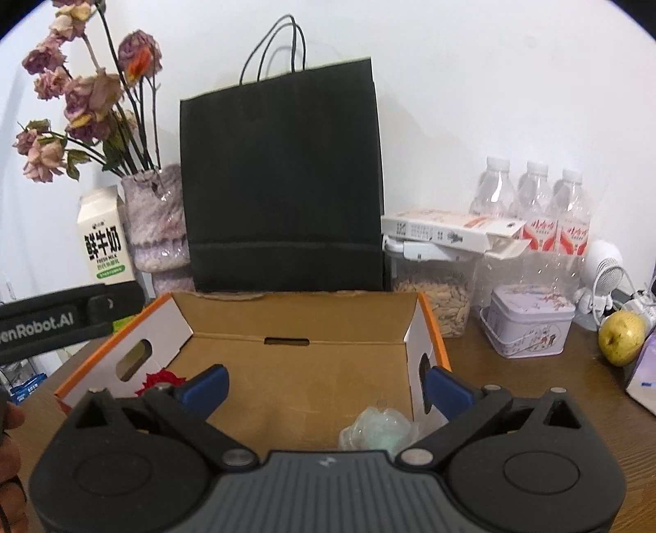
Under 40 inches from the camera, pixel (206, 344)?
Yes.
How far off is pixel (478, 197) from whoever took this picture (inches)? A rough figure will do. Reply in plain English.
The depth of pixel (478, 197) is 14 inches.
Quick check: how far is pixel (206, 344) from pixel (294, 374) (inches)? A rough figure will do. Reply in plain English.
The estimated distance from pixel (294, 374) to pixel (206, 344) is 5 inches.
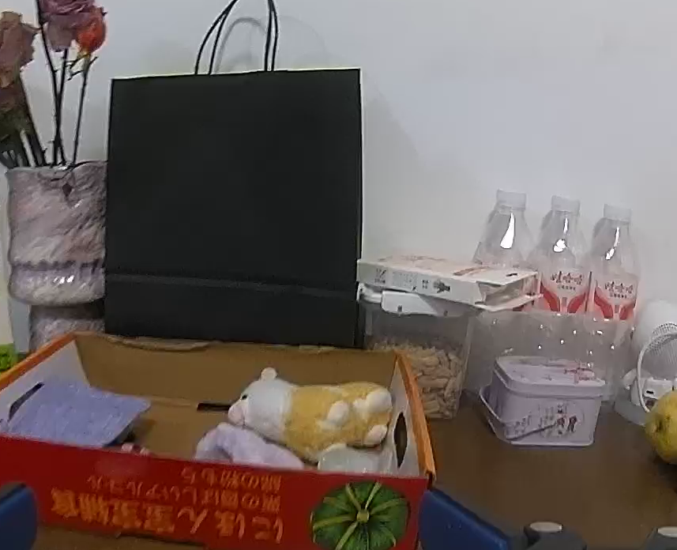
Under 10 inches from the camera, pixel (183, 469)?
No.
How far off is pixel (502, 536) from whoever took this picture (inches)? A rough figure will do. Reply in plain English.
The depth of pixel (502, 536) is 4 inches.
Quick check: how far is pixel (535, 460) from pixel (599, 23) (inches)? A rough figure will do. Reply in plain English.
The estimated distance from pixel (599, 23) to pixel (535, 460) is 18 inches.
